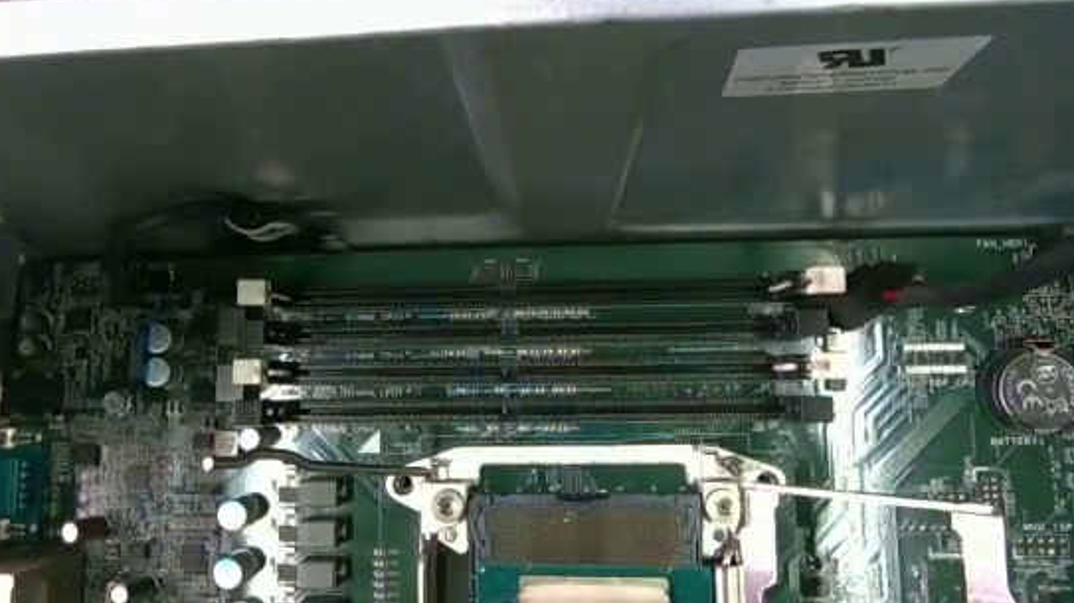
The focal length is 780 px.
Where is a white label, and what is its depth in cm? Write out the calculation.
Position in the image: (891, 64)
Opposite edges: (729, 73), (966, 61)
Span in pixels = √((966 − 729)² + (73 − 61)²) = 237 px
Real span ≈ 3.0 cm
Distance = focal length × real span ÷ span in pixels = 780 × 3.0 ÷ 237 = 9.9 cm
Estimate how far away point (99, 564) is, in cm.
21.4
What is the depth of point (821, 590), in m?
0.196
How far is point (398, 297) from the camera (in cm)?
21.3
